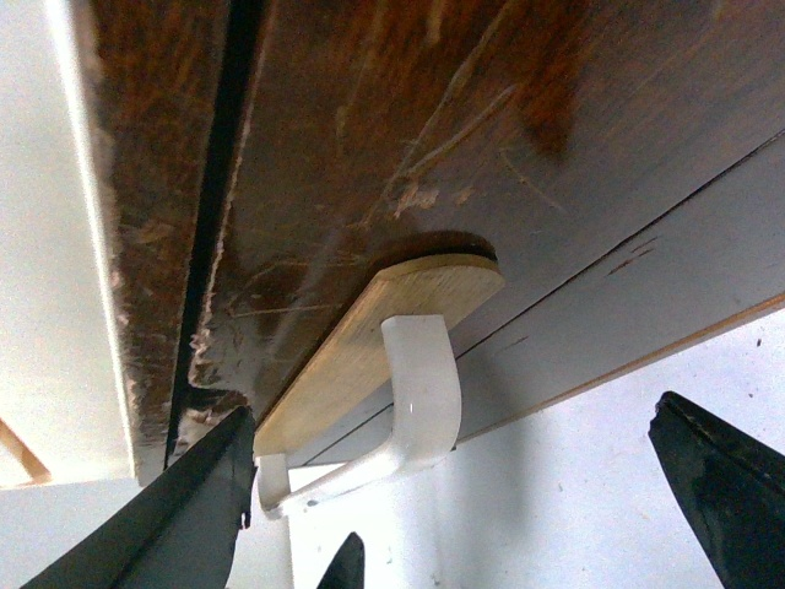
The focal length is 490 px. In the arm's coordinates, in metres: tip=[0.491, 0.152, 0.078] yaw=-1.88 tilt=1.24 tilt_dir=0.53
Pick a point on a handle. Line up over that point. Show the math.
Handle: pixel (423, 393)
Going straight down, the gripper lands at: (431, 410)
Gap right in the image ≈ 0.006 m
Gap up in the image ≈ 0.003 m
Image right, in the arm's axes = (cos(yaw), sin(yaw)) = (cos(-1.88), sin(-1.88)) = (-0.304, -0.953)
Image up, in the arm's axes = (-sin(yaw), cos(yaw)) = (0.953, -0.304)
Move = gap right · image right + gap up · image up = 0.006 · (-0.304, -0.953) + 0.003 · (0.953, -0.304) = (0.001, -0.007) m
Target = tip + move = (0.491, 0.152) + (0.001, -0.007) = (0.492, 0.145) m
Distance to move = √(0.001² + (-0.007)²) = 0.007 m
Lined up to begin with (within 0.02 m)? 0.007 < 0.02, so yes
